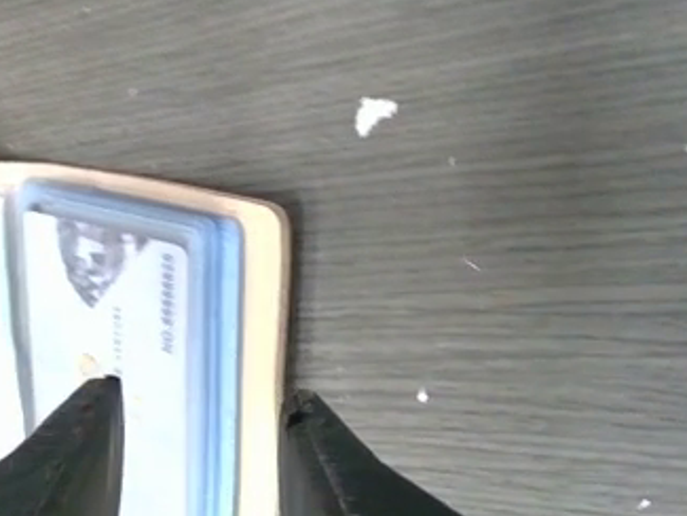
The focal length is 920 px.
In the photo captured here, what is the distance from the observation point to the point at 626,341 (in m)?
0.18

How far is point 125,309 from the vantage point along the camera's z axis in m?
0.22

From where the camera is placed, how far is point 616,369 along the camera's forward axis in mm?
187

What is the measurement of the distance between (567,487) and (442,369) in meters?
0.04

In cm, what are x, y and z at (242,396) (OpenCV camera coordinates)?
(-2.5, 3.3, 21.7)

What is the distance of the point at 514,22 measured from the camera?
179mm

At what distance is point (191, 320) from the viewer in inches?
8.39

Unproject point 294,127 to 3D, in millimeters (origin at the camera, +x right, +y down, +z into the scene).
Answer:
(-11, -29, 204)

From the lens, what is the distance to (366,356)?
0.692 feet

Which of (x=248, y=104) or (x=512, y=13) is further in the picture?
(x=248, y=104)

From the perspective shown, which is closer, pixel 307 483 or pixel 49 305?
pixel 307 483

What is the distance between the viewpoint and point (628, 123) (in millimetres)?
175

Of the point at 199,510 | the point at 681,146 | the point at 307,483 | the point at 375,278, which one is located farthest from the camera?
the point at 199,510

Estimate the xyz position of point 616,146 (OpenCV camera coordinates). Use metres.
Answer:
(0.049, -0.020, 0.177)

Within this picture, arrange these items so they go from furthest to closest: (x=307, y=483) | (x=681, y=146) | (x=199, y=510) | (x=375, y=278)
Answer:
(x=199, y=510) > (x=375, y=278) > (x=681, y=146) > (x=307, y=483)

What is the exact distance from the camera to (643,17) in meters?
0.17

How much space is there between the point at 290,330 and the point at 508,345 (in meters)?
0.05

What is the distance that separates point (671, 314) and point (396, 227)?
0.06m

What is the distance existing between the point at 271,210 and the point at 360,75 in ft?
0.11

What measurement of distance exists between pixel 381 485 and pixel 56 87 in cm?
16.7

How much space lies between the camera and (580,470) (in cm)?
19.6

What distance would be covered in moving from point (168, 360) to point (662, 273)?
0.11 m

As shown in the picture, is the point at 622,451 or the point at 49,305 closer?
the point at 622,451
